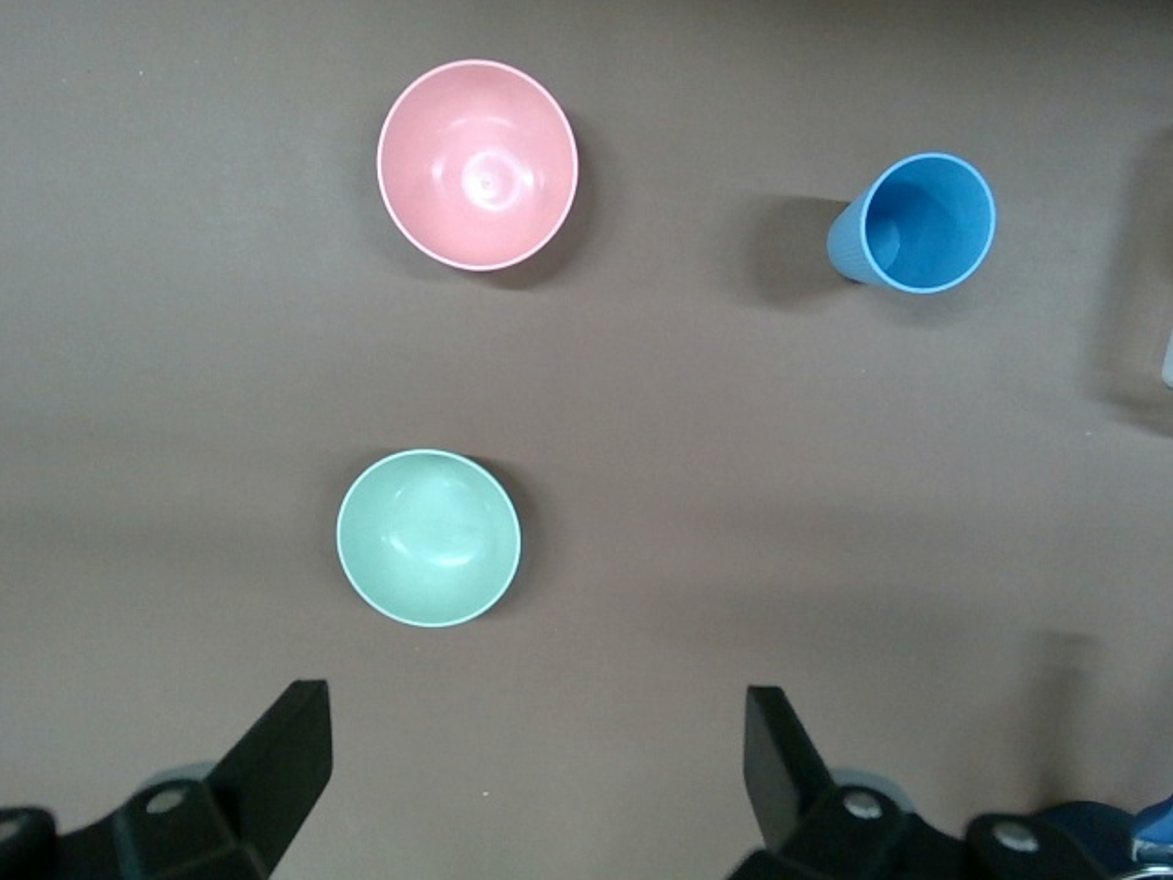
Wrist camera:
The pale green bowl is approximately 139 mm in width.
